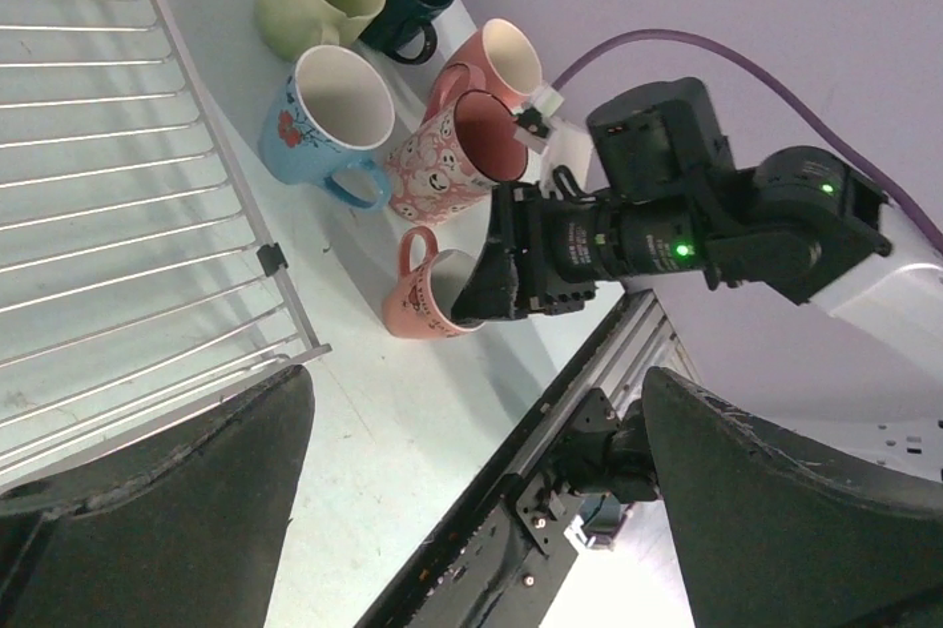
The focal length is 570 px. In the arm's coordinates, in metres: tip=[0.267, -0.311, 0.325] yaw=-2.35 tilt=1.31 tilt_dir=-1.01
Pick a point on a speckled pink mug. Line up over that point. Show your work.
Speckled pink mug: pixel (460, 155)
Going straight down, the gripper lands at: (168, 463)
Error right in the picture ≈ 0.152 m
Error up in the picture ≈ 0.246 m
Picture right, in the arm's axes = (cos(yaw), sin(yaw)) = (cos(-2.35), sin(-2.35)) = (-0.703, -0.711)
Picture up, in the arm's axes = (-sin(yaw), cos(yaw)) = (0.711, -0.703)
Move = error right × picture right + error up × picture up = 0.152 × (-0.703, -0.711) + 0.246 × (0.711, -0.703) = (0.068, -0.281) m
New position = tip + move = (0.267, -0.311) + (0.068, -0.281) = (0.335, -0.592) m
Distance to move = √(0.068² + (-0.281)²) = 0.289 m
Already lined up (within 0.02 m)? 0.289 ≥ 0.02, so no
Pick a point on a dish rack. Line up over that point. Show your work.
Dish rack: pixel (108, 309)
Going straight down, the gripper lands at: (168, 463)
Error right in the picture ≈ -0.052 m
Error up in the picture ≈ 0.096 m
Picture right, in the arm's axes = (cos(yaw), sin(yaw)) = (cos(-2.35), sin(-2.35)) = (-0.703, -0.711)
Picture up, in the arm's axes = (-sin(yaw), cos(yaw)) = (0.711, -0.703)
Move = error right × picture right + error up × picture up = -0.052 × (-0.703, -0.711) + 0.096 × (0.711, -0.703) = (0.105, -0.031) m
New position = tip + move = (0.267, -0.311) + (0.105, -0.031) = (0.372, -0.342) m
Distance to move = √(0.105² + (-0.031)²) = 0.109 m
Already lined up (within 0.02 m)? 0.109 ≥ 0.02, so no
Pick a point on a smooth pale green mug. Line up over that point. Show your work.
Smooth pale green mug: pixel (303, 16)
Going straight down, the gripper lands at: (168, 463)
Error right in the picture ≈ 0.026 m
Error up in the picture ≈ 0.348 m
Picture right, in the arm's axes = (cos(yaw), sin(yaw)) = (cos(-2.35), sin(-2.35)) = (-0.703, -0.711)
Picture up, in the arm's axes = (-sin(yaw), cos(yaw)) = (0.711, -0.703)
Move = error right × picture right + error up × picture up = 0.026 × (-0.703, -0.711) + 0.348 × (0.711, -0.703) = (0.229, -0.263) m
New position = tip + move = (0.267, -0.311) + (0.229, -0.263) = (0.496, -0.574) m
Distance to move = √(0.229² + (-0.263)²) = 0.349 m
Already lined up (within 0.02 m)? 0.349 ≥ 0.02, so no
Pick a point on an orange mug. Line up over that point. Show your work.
Orange mug: pixel (430, 285)
Going straight down, the gripper lands at: (168, 463)
Error right in the picture ≈ 0.147 m
Error up in the picture ≈ 0.138 m
Picture right, in the arm's axes = (cos(yaw), sin(yaw)) = (cos(-2.35), sin(-2.35)) = (-0.703, -0.711)
Picture up, in the arm's axes = (-sin(yaw), cos(yaw)) = (0.711, -0.703)
Move = error right × picture right + error up × picture up = 0.147 × (-0.703, -0.711) + 0.138 × (0.711, -0.703) = (-0.005, -0.202) m
New position = tip + move = (0.267, -0.311) + (-0.005, -0.202) = (0.262, -0.513) m
Distance to move = √((-0.005)² + (-0.202)²) = 0.202 m
Already lined up (within 0.02 m)? 0.202 ≥ 0.02, so no
